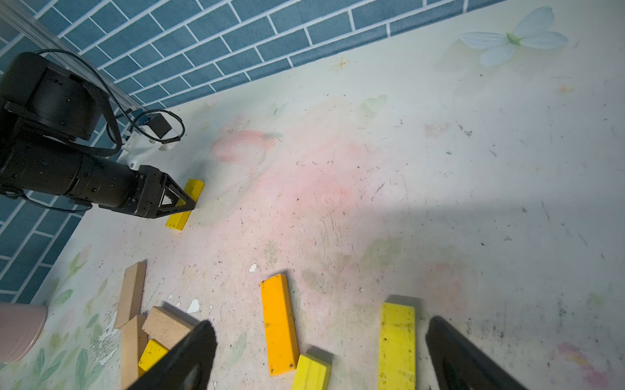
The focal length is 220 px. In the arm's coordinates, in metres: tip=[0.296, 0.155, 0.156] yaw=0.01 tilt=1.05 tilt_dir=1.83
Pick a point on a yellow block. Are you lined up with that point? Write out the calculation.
Yellow block: pixel (395, 364)
Spot straight below the gripper: (375, 336)
Offset right in the picture ≈ 0.017 m
Offset up in the picture ≈ -0.019 m
Picture right, in the arm's axes = (cos(yaw), sin(yaw)) = (cos(0.01), sin(0.01)) = (1.000, 0.010)
Picture up, in the arm's axes = (-sin(yaw), cos(yaw)) = (-0.010, 1.000)
Move = offset right × picture right + offset up × picture up = 0.017 × (1.000, 0.010) + (-0.019) × (-0.010, 1.000) = (0.017, -0.019) m
New position = tip + move = (0.296, 0.155) + (0.017, -0.019) = (0.313, 0.136) m
Distance to move = √(0.017² + (-0.019)²) = 0.025 m
Lined up (within 0.02 m)? 0.025 ≥ 0.02, so no
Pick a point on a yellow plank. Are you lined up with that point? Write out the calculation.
Yellow plank: pixel (313, 369)
Spot straight below the gripper: (375, 336)
Offset right in the picture ≈ -0.058 m
Offset up in the picture ≈ -0.025 m
Picture right, in the arm's axes = (cos(yaw), sin(yaw)) = (cos(0.01), sin(0.01)) = (1.000, 0.010)
Picture up, in the arm's axes = (-sin(yaw), cos(yaw)) = (-0.010, 1.000)
Move = offset right × picture right + offset up × picture up = -0.058 × (1.000, 0.010) + (-0.025) × (-0.010, 1.000) = (-0.058, -0.026) m
New position = tip + move = (0.296, 0.155) + (-0.058, -0.026) = (0.238, 0.129) m
Distance to move = √((-0.058)² + (-0.026)²) = 0.064 m
Lined up (within 0.02 m)? 0.064 ≥ 0.02, so no
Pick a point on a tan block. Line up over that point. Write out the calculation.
Tan block: pixel (166, 328)
Spot straight below the gripper: (375, 336)
Offset right in the picture ≈ -0.271 m
Offset up in the picture ≈ 0.007 m
Picture right, in the arm's axes = (cos(yaw), sin(yaw)) = (cos(0.01), sin(0.01)) = (1.000, 0.010)
Picture up, in the arm's axes = (-sin(yaw), cos(yaw)) = (-0.010, 1.000)
Move = offset right × picture right + offset up × picture up = -0.271 × (1.000, 0.010) + 0.007 × (-0.010, 1.000) = (-0.271, 0.004) m
New position = tip + move = (0.296, 0.155) + (-0.271, 0.004) = (0.025, 0.159) m
Distance to move = √((-0.271)² + 0.004²) = 0.271 m
Lined up to begin with (within 0.02 m)? 0.271 ≥ 0.02, so no
